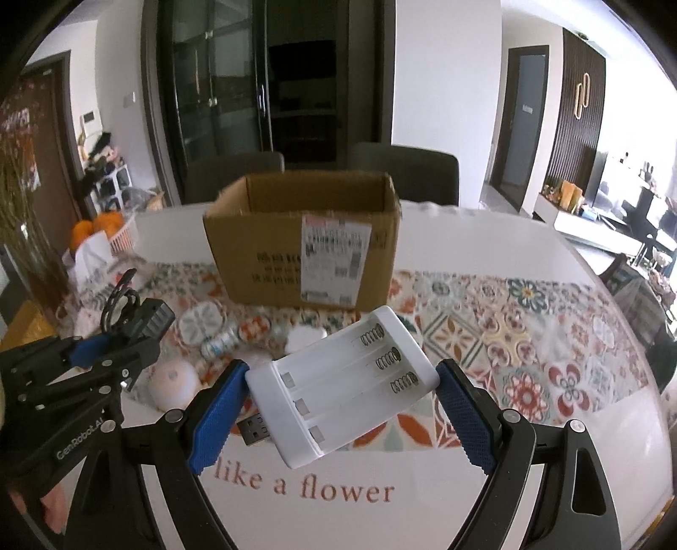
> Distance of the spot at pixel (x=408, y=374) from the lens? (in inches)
Maybe 4.3 inches.
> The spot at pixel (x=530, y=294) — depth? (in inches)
It's about 15.5 inches away.
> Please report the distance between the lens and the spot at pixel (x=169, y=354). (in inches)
Somewhere near 12.0 inches.
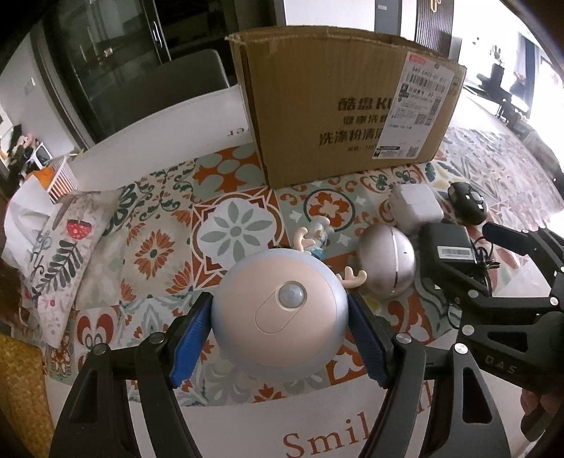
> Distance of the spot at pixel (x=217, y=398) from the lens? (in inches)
Maybe 5.0 inches.
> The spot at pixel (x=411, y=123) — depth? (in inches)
It's about 6.8 inches away.
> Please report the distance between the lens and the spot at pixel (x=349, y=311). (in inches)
Somewhere near 4.1 inches.
